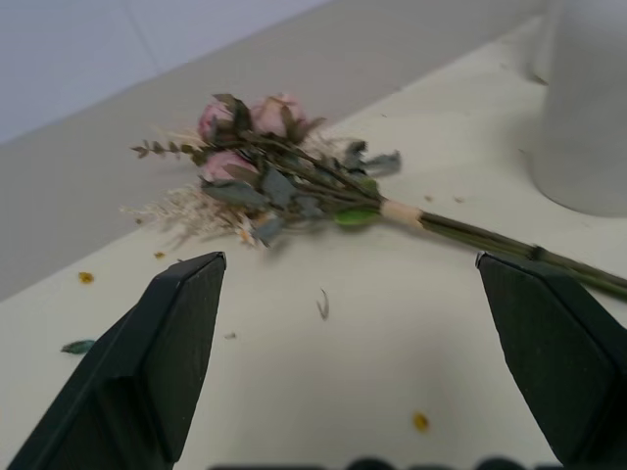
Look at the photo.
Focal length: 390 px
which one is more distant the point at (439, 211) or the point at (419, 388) point at (439, 211)
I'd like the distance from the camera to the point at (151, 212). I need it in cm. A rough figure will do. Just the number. 33
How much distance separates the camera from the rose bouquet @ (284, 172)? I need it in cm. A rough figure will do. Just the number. 26
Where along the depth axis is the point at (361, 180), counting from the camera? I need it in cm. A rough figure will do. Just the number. 26
